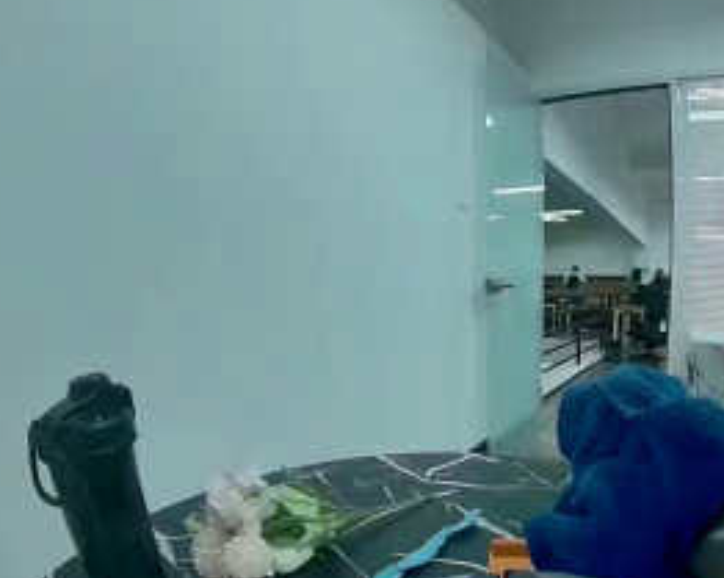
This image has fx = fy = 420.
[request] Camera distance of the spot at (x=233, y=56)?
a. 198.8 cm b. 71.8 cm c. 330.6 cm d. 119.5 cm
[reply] d
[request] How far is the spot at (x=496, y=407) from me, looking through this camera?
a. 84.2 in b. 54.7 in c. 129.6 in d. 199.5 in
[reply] a
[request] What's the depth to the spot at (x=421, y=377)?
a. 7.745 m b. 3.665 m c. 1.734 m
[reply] c
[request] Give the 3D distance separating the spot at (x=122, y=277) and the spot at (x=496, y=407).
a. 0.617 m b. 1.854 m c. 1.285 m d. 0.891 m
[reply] b
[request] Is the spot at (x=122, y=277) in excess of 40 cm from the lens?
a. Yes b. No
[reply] a
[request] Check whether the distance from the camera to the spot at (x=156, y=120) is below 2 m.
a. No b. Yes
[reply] b
